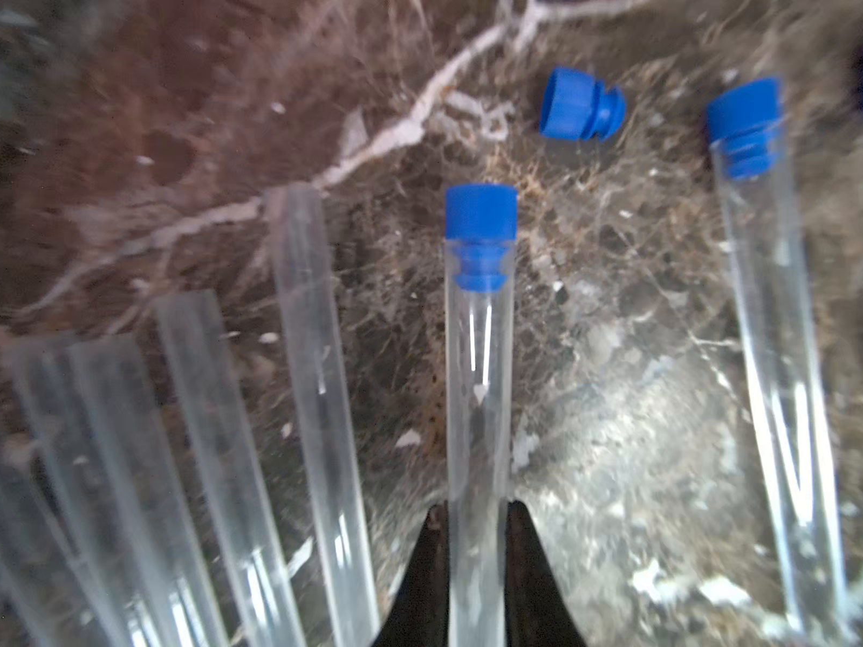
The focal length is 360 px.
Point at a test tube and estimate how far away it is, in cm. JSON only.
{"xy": [745, 124], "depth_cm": 9.3}
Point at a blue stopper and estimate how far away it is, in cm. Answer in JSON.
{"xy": [583, 111], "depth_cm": 9.3}
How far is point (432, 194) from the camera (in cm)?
11.1
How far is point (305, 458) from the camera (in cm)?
12.1
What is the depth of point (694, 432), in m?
0.11
